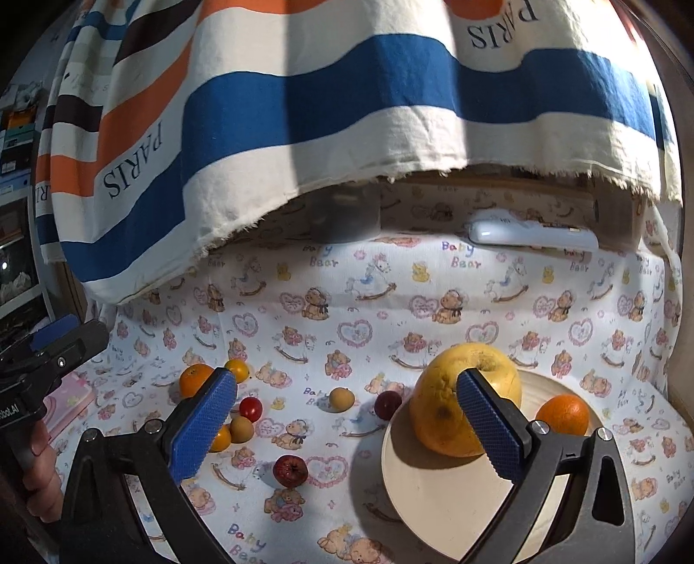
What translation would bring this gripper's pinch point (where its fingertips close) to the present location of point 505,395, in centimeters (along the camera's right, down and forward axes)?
(10.3, 3.1, 1.4)

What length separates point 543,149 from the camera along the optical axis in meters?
0.164

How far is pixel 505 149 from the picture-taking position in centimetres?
21.6

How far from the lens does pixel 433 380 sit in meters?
0.170

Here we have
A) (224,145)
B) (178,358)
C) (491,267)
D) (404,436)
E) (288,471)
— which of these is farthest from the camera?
(178,358)

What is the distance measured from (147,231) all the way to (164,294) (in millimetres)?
127

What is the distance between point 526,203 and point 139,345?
2.103ft

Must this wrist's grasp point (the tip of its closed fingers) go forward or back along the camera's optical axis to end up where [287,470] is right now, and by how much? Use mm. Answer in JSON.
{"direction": "forward", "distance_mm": 29}

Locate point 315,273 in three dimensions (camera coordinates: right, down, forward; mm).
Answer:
(-30, -18, 255)

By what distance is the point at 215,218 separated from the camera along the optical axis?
14.8 centimetres

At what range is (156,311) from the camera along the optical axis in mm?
333

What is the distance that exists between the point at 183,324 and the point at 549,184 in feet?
1.898

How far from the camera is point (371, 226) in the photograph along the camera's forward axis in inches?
10.42

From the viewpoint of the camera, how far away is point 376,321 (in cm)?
26.3

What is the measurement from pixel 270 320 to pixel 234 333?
6.1cm

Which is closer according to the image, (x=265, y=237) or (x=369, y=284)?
(x=369, y=284)

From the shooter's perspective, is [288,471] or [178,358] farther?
[178,358]

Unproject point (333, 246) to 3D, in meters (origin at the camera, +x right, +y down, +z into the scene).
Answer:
(-0.013, -0.044, 0.252)

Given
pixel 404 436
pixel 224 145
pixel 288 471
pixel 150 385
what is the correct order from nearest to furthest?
pixel 224 145 < pixel 288 471 < pixel 404 436 < pixel 150 385

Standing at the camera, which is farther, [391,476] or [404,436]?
[404,436]

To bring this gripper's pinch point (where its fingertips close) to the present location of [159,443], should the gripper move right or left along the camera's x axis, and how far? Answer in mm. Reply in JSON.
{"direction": "left", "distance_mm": 55}

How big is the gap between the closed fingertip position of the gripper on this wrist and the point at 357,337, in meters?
0.146

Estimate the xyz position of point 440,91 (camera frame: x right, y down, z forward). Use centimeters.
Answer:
(6.6, -14.2, 14.0)

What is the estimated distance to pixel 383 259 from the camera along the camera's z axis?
239mm

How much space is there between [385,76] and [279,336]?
0.274m

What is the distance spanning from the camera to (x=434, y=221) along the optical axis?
30.2 cm
